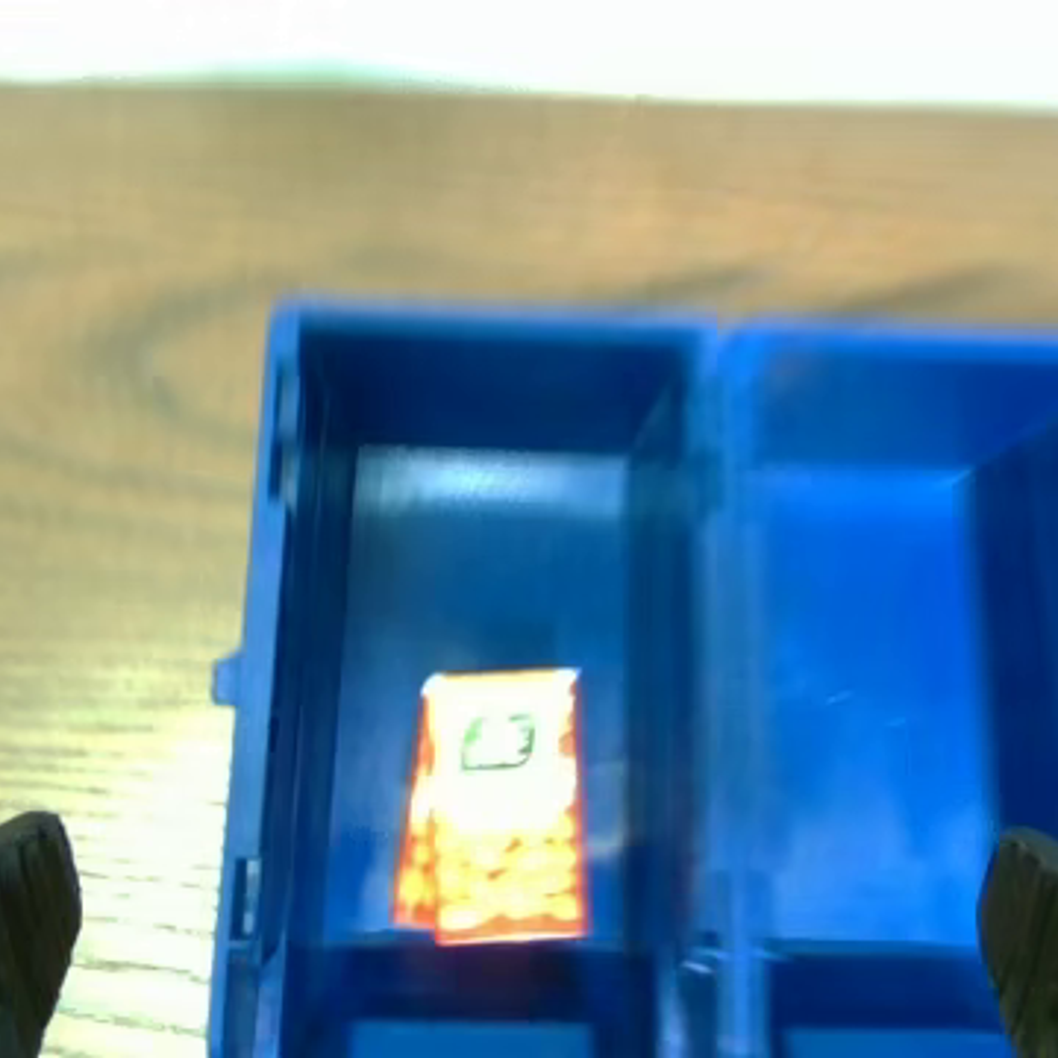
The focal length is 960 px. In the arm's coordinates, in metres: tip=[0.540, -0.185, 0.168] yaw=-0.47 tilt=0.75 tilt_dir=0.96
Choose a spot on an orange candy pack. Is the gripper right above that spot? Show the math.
Orange candy pack: pixel (504, 800)
Going straight down, the gripper lands at: (472, 837)
Gap right in the picture ≈ 0.007 m
Gap up in the picture ≈ 0.008 m
Picture right, in the arm's axes = (cos(yaw), sin(yaw)) = (cos(-0.47), sin(-0.47)) = (0.892, -0.453)
Picture up, in the arm's axes = (-sin(yaw), cos(yaw)) = (0.453, 0.892)
Move = gap right * picture right + gap up * picture up = 0.007 * (0.892, -0.453) + 0.008 * (0.453, 0.892) = (0.010, 0.004) m
New position = tip + move = (0.540, -0.185) + (0.010, 0.004) = (0.550, -0.181) m
Length of the move = sqrt(0.010^2 + 0.004^2) = 0.011 m
Lined up (within 0.02 m)? 0.011 < 0.02, so yes
